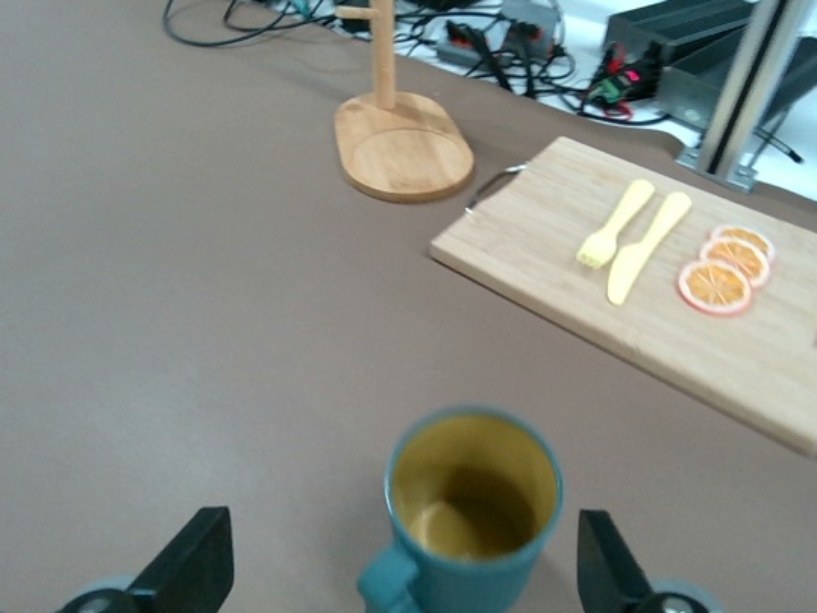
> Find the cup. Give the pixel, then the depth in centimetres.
x=475, y=515, 36 centimeters
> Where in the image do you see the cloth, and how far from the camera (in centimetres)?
No cloth in view, so I can't say.
